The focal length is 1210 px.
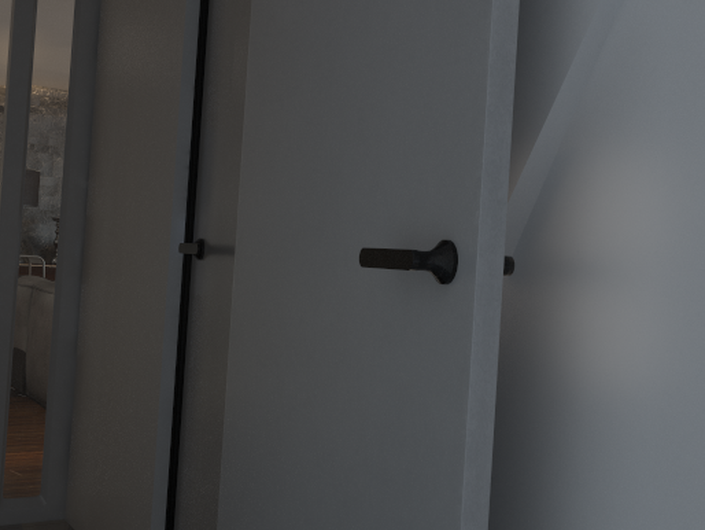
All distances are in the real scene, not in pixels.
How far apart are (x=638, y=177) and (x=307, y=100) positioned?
2.46 ft

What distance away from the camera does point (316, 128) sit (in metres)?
2.07

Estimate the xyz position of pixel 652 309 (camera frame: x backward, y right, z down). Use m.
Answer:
(-1.49, 0.37, 0.06)

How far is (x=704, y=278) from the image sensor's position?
4.58ft

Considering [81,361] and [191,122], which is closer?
[191,122]

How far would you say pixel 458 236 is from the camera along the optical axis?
160cm

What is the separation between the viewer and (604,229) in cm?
159

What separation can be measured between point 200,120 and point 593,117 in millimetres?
2016

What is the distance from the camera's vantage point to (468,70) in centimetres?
160

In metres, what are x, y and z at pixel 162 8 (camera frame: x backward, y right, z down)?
(-3.73, -0.54, -0.75)

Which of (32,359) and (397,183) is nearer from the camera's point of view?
(397,183)

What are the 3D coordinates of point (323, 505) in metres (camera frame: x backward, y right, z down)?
(-1.96, -0.04, 0.38)

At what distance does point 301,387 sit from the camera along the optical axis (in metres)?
2.07

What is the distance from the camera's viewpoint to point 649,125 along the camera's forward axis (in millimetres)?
1511

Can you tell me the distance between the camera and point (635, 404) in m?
1.51

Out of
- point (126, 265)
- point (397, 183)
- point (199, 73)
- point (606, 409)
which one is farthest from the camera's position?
point (126, 265)

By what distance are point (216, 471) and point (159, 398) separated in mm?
387

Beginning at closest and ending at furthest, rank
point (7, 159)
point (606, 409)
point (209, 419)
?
point (606, 409) < point (209, 419) < point (7, 159)

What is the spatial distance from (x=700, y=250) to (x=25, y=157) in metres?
3.38

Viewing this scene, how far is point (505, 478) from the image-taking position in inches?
70.8

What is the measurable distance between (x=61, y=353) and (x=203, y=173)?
1.32 metres

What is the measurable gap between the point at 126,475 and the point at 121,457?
0.09m

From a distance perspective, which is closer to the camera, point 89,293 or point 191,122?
point 191,122
